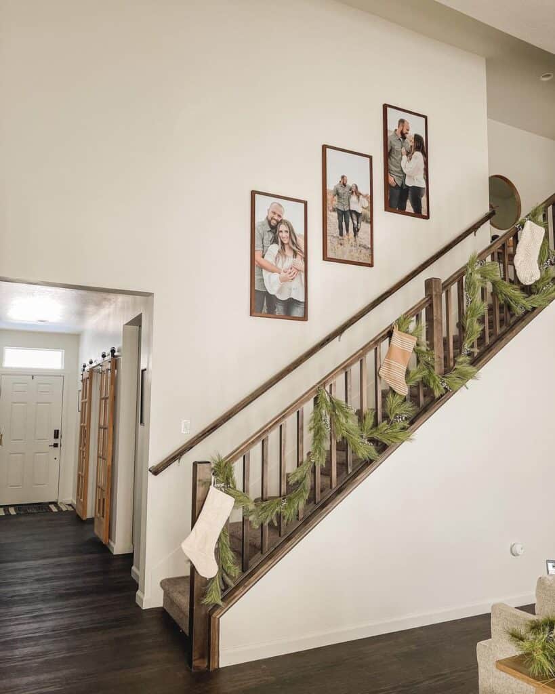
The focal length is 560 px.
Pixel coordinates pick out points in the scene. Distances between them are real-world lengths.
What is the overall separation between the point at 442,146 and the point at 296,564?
469cm

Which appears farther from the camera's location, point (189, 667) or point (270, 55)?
point (270, 55)

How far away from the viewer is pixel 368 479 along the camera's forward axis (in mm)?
3939

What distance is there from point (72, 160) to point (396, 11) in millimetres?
3607

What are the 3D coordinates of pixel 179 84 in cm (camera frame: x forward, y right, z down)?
(476, -83, -223)

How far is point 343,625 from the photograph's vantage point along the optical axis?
12.4 ft

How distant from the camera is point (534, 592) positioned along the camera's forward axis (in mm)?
4629

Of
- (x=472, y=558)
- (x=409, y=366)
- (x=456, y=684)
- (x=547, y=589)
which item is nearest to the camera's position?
(x=547, y=589)

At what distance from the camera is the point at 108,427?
21.0 feet

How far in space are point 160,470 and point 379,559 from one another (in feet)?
5.73

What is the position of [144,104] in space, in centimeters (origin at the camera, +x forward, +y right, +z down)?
(461, -110, -199)

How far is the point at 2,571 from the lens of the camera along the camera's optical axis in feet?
17.6

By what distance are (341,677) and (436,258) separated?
3956mm

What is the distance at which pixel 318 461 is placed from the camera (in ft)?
12.3

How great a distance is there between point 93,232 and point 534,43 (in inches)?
176

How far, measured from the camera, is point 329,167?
5402 millimetres

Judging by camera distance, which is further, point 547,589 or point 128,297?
point 128,297

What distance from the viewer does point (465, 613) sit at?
4.22 metres

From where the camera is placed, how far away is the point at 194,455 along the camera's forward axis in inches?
179

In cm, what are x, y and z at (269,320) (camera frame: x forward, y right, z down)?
(500, -7, -23)

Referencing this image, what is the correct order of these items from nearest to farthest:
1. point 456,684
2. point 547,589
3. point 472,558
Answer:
point 547,589 < point 456,684 < point 472,558

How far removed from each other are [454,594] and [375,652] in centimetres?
96

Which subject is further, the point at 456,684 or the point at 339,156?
the point at 339,156
